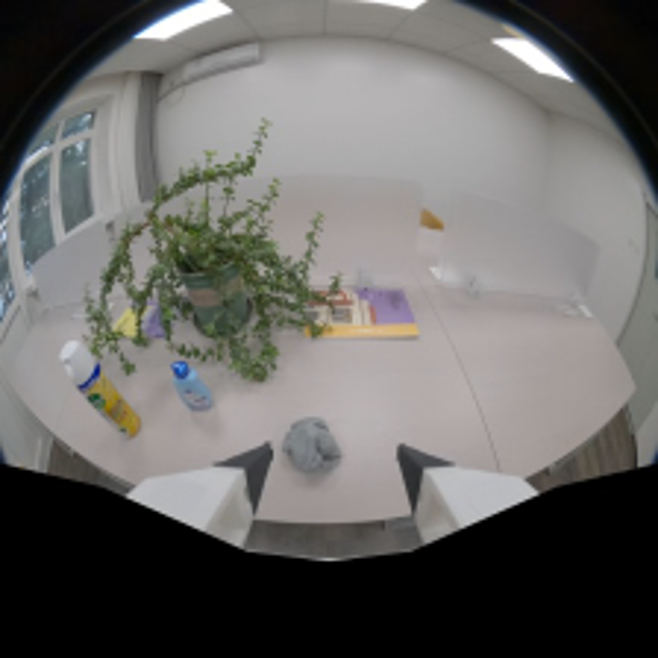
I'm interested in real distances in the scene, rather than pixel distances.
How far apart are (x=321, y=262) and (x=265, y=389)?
36.2 centimetres

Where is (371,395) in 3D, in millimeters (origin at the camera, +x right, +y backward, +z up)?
(77, -450, -116)

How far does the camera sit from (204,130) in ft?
4.778

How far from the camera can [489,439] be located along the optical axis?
1.192 ft

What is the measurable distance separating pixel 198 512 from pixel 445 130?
2477 mm

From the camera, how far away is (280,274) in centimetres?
49.6

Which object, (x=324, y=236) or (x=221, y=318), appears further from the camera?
(x=324, y=236)

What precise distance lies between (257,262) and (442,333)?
17.58 inches

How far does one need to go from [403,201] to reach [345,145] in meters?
1.618

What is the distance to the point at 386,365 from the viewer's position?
0.503 metres

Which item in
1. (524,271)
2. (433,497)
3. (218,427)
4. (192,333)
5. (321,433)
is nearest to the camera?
(433,497)

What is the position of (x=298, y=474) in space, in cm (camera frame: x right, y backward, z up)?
(-4.6, -33.8, -21.4)

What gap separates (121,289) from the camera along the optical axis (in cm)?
71.7

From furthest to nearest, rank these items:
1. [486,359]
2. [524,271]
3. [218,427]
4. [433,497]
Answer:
1. [524,271]
2. [486,359]
3. [218,427]
4. [433,497]

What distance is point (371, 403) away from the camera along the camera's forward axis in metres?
0.436

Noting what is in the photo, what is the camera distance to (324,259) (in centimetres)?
65.1

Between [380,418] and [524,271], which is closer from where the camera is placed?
[380,418]

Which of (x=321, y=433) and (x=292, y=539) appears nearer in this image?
(x=321, y=433)

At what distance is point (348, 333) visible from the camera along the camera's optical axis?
0.567 meters

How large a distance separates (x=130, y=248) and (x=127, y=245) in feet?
1.021

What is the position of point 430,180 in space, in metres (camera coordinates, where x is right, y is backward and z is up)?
(0.877, -1.822, 1.305)

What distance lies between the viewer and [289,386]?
0.464m

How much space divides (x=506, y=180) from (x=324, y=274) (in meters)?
2.408
